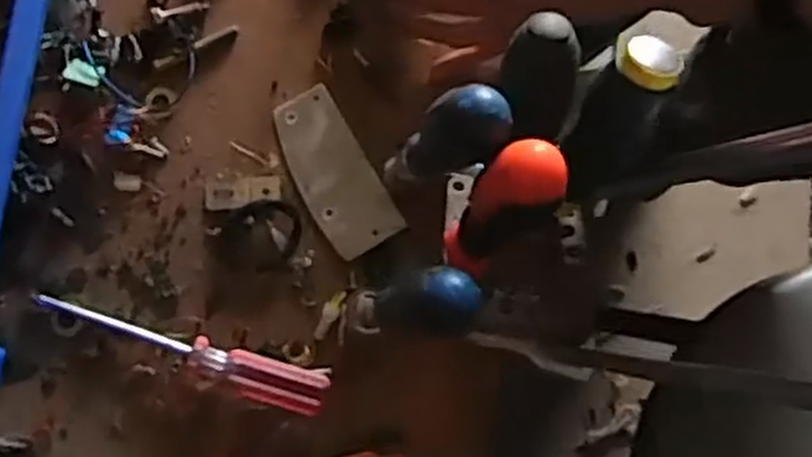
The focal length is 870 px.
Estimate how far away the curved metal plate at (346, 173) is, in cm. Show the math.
Opposite edges: (287, 100), (375, 248)
Real span parallel to the image plane ~ 10.2 cm
Apparent span = sqrt((375 - 287)**2 + (248 - 100)**2) = 172 px
Distance from the camera = focal length * real span / apparent span = 870 * 10.2 / 172 = 51.6 cm
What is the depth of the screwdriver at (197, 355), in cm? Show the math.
Opposite edges: (34, 304), (331, 384)
Real span parallel to the image plane ~ 17.2 cm
Apparent span = sqrt((331 - 34)**2 + (384 - 304)**2) = 308 px
Distance from the camera = focal length * real span / apparent span = 870 * 17.2 / 308 = 48.6 cm
